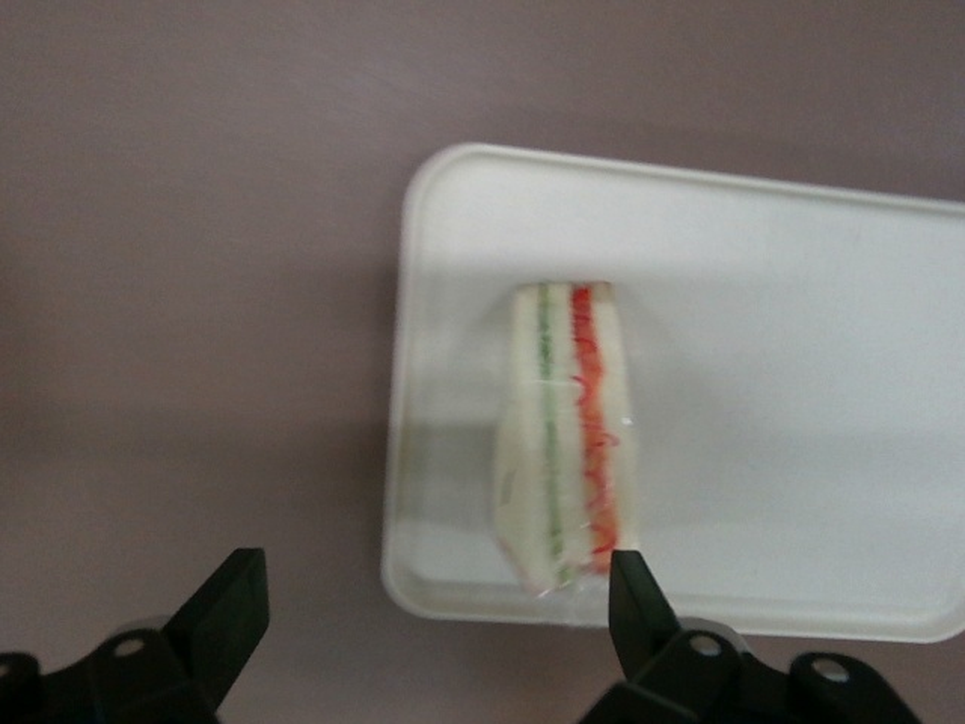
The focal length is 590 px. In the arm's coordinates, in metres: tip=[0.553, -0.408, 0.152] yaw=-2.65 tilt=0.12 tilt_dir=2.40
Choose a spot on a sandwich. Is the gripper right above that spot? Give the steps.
Sandwich: at (570, 436)
Where the gripper would land: (449, 387)
Gap right in the image ~ 0.052 m
Gap up in the image ~ -0.001 m
Image right, in the arm's axes = (cos(yaw), sin(yaw)) = (cos(-2.65), sin(-2.65)) = (-0.882, -0.472)
Image up, in the arm's axes = (-sin(yaw), cos(yaw)) = (0.472, -0.882)
Move = gap right * image right + gap up * image up = 0.052 * (-0.882, -0.472) + (-0.001) * (0.472, -0.882) = (-0.046, -0.024) m
New position = tip + move = (0.553, -0.408) + (-0.046, -0.024) = (0.507, -0.432) m
Distance to move = sqrt((-0.046)**2 + (-0.024)**2) = 0.052 m
Lined up (within 0.02 m)? 0.052 >= 0.02, so no
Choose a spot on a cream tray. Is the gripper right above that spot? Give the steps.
Cream tray: at (786, 379)
Where the gripper would land: (449, 387)
Gap right in the image ~ 0.184 m
Gap up in the image ~ -0.001 m
Image right, in the arm's axes = (cos(yaw), sin(yaw)) = (cos(-2.65), sin(-2.65)) = (-0.882, -0.472)
Image up, in the arm's axes = (-sin(yaw), cos(yaw)) = (0.472, -0.882)
Move = gap right * image right + gap up * image up = 0.184 * (-0.882, -0.472) + (-0.001) * (0.472, -0.882) = (-0.163, -0.086) m
New position = tip + move = (0.553, -0.408) + (-0.163, -0.086) = (0.390, -0.494) m
Distance to move = sqrt((-0.163)**2 + (-0.086)**2) = 0.184 m
Lined up (within 0.02 m)? 0.184 >= 0.02, so no
